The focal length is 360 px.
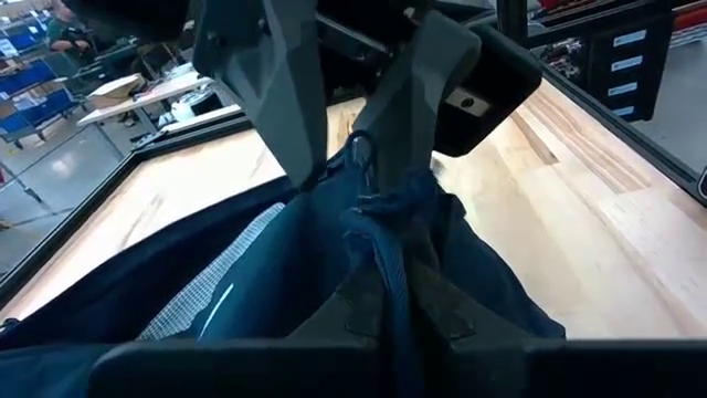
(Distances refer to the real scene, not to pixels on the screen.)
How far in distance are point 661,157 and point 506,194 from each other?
13.5 cm

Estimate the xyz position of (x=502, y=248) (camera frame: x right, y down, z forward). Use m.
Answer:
(0.118, 0.037, 0.290)

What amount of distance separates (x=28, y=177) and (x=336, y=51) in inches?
227.30

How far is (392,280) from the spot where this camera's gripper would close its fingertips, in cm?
2.8

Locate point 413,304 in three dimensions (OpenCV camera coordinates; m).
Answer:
(0.012, 0.022, 0.077)

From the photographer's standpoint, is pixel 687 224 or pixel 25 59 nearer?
pixel 687 224

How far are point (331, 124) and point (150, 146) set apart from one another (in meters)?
0.407

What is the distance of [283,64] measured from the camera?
9.5 centimetres

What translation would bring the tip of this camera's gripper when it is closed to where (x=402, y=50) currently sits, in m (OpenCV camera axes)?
(0.008, -0.078, 0.029)

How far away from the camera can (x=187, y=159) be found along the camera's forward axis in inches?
25.83

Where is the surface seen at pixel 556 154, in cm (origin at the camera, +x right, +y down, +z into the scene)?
(20.3, -4.9, 36.1)

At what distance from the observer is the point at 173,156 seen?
0.691 meters

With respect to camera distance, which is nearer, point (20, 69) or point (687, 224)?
point (687, 224)

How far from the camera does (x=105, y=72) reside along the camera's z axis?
3.592 metres

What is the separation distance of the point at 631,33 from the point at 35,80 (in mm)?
5743

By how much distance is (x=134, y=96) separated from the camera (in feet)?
8.885

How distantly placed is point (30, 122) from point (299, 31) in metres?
6.063

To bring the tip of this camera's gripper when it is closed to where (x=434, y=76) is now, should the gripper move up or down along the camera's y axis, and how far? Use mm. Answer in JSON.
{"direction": "up", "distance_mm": 65}

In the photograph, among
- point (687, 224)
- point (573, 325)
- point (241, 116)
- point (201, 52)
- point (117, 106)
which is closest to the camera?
point (201, 52)

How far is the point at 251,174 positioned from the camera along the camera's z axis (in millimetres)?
531

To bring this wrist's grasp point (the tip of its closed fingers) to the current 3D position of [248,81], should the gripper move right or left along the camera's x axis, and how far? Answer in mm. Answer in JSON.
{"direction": "left", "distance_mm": 44}

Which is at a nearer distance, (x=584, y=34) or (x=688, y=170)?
(x=688, y=170)

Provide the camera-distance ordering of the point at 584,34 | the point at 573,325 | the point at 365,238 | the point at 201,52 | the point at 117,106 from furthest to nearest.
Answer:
1. the point at 117,106
2. the point at 584,34
3. the point at 573,325
4. the point at 201,52
5. the point at 365,238

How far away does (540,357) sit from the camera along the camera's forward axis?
36mm

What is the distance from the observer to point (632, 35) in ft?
1.840

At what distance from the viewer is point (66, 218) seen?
0.566 metres

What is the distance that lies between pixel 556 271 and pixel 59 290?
0.548 metres
